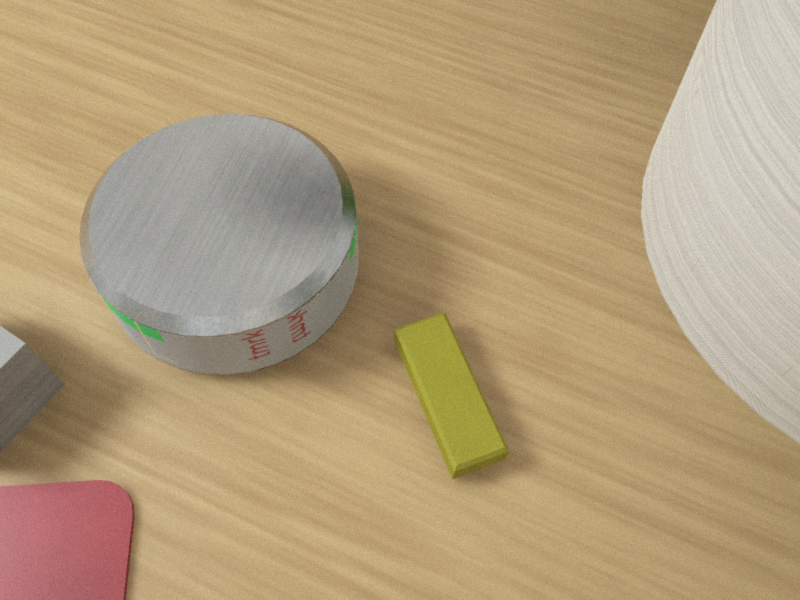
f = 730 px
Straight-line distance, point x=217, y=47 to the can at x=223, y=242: one hundred thirty-one millimetres.
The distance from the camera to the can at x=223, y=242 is two hundred seventeen millimetres.
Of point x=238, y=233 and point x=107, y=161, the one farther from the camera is point x=107, y=161.
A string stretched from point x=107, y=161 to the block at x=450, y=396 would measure one hundred sixty-one millimetres.
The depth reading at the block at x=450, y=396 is two hundred twenty millimetres.
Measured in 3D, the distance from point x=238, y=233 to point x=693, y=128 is one hundred forty millimetres.
